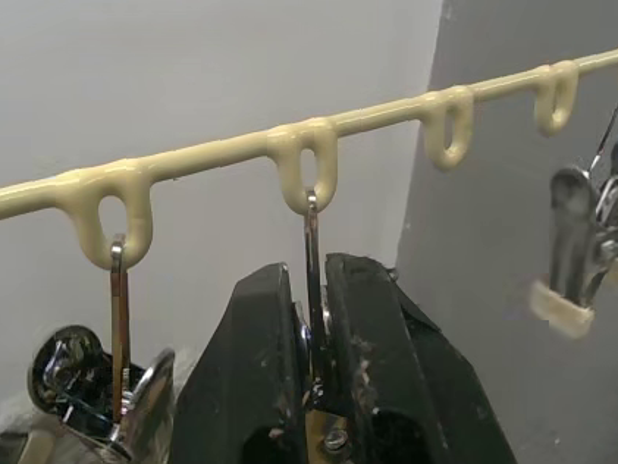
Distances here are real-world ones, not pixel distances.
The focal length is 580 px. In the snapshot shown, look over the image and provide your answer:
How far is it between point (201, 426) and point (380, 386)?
2.2cm

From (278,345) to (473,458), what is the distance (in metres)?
0.027

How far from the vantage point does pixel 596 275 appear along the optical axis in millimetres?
182

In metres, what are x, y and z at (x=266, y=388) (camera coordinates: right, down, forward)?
(-0.005, 0.019, 0.070)

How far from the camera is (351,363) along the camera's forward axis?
7.2 centimetres

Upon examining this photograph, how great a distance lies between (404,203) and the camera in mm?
1003

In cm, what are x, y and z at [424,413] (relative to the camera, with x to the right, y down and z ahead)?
(1.3, 2.0, 6.6)

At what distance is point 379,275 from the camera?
3.58 inches

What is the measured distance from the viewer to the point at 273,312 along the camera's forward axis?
0.084m

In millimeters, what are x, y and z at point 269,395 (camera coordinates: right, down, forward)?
(-5, 20, 69)

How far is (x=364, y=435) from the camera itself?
0.066 meters

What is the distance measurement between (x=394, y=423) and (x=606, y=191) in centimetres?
13.5

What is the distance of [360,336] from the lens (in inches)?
2.98

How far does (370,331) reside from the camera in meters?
0.077

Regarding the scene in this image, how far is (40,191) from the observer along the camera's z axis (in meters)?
0.097
